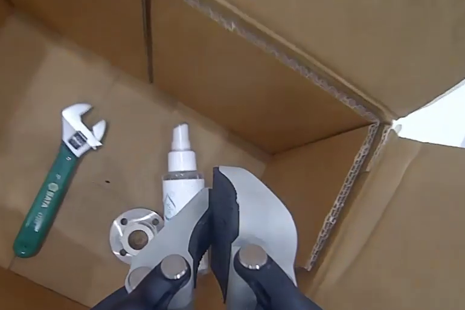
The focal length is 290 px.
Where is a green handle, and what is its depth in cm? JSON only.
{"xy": [29, 240], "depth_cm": 26.7}
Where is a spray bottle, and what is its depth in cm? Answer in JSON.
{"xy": [182, 182], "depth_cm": 25.5}
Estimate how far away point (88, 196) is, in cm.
28.5
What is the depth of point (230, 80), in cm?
20.2
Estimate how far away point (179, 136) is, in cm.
26.9
